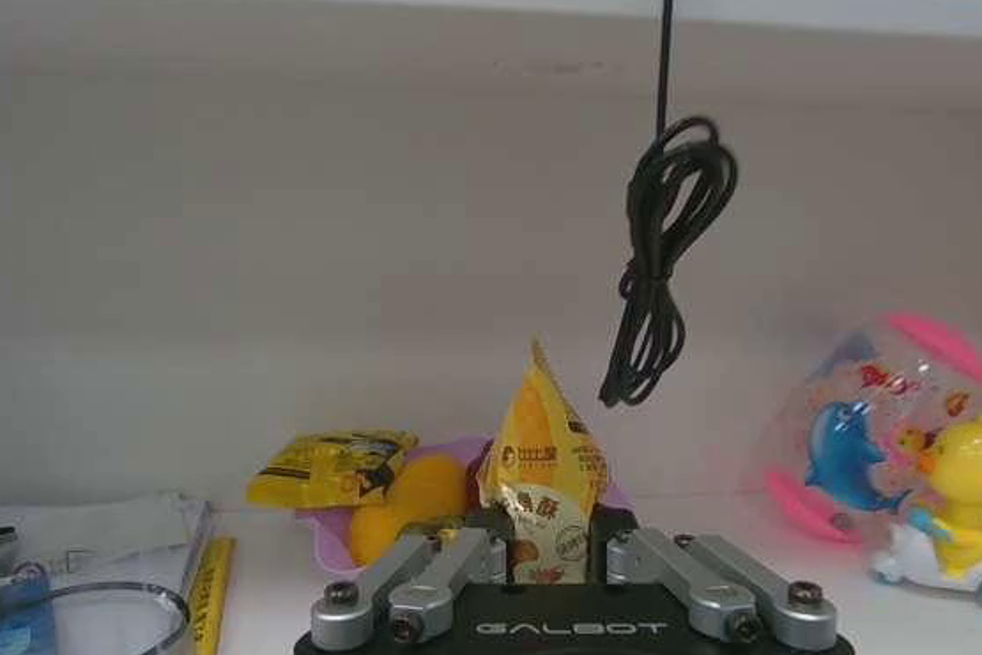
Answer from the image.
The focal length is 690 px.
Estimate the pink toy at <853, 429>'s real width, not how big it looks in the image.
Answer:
approximately 9.6 centimeters
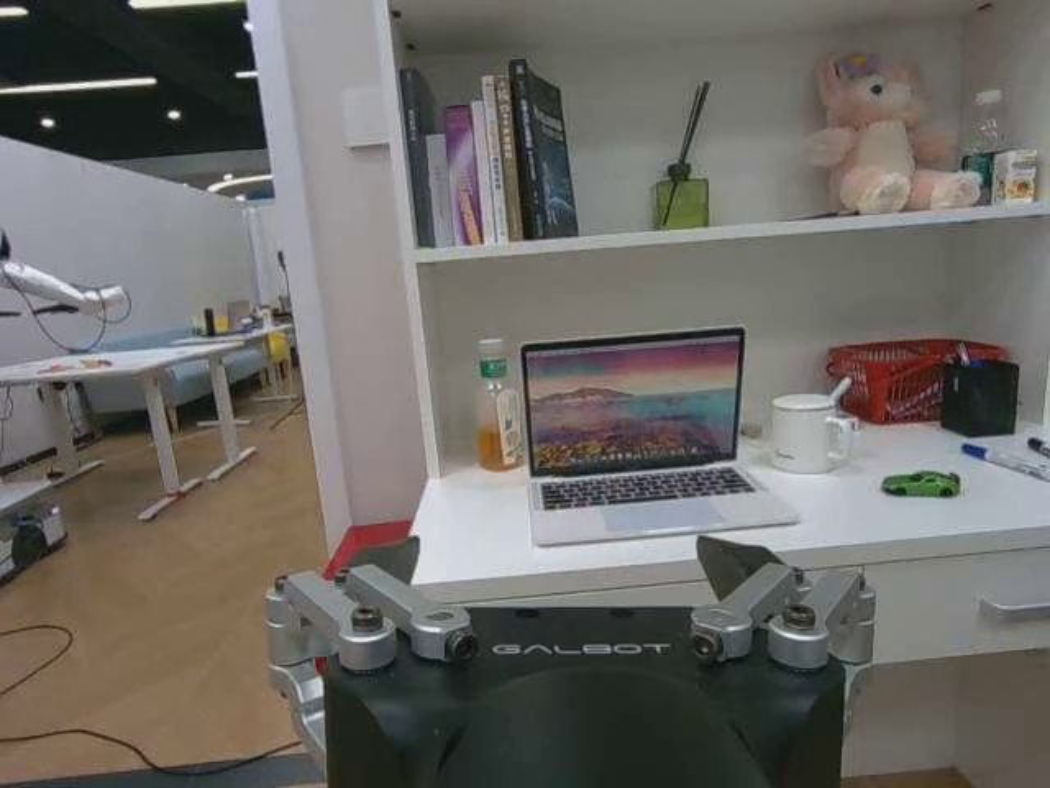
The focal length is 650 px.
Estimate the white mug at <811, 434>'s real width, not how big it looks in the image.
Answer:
approximately 10.0 centimeters
